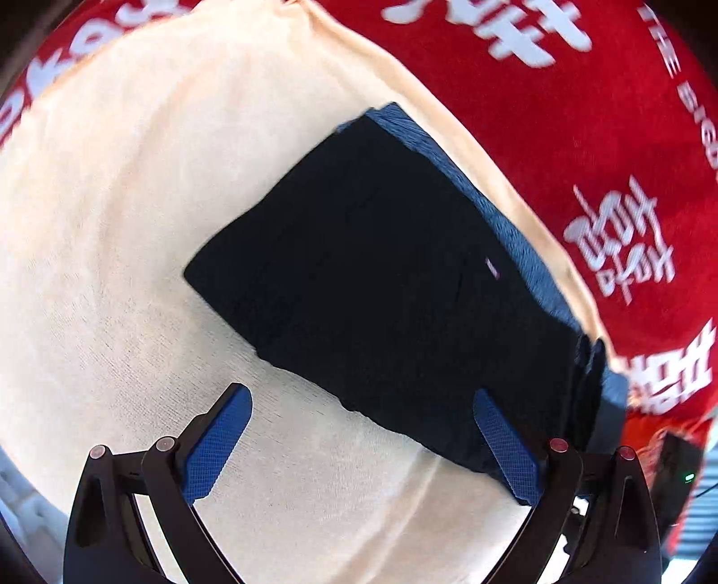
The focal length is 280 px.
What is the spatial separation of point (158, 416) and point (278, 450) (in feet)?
0.224

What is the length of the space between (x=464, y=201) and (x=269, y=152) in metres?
0.143

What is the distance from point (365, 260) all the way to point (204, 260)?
0.087m

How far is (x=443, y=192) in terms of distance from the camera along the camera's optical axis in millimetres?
180

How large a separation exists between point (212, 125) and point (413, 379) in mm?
210

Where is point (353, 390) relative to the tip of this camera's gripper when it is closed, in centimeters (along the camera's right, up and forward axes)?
(-0.3, -0.9, 1.5)

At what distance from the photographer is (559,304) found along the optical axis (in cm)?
22.7

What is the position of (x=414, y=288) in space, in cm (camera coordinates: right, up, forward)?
(3.2, 1.2, 16.3)

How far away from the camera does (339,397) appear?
14.6 cm

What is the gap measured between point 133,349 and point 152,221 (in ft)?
0.231

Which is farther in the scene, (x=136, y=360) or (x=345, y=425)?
(x=345, y=425)

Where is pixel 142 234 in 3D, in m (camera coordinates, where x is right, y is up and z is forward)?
(-0.120, 0.041, 0.114)

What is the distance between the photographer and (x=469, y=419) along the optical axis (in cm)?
16.8

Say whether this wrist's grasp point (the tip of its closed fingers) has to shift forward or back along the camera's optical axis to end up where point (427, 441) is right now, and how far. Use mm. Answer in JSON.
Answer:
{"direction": "forward", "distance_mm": 33}

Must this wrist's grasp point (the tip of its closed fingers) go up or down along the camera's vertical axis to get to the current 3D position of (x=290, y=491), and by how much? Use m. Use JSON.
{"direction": "down", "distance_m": 0.071}

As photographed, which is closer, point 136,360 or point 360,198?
point 136,360

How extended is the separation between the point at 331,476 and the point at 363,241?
140 mm

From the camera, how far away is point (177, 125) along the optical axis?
12.6 centimetres

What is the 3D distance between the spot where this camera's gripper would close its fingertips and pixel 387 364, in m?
0.026

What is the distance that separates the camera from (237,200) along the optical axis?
0.143m

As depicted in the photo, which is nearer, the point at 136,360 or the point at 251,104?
the point at 136,360

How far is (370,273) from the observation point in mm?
154

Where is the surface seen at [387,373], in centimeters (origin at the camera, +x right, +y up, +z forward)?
(1.5, -3.6, 15.1)

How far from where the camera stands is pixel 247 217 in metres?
0.136

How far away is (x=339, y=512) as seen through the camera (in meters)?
0.142
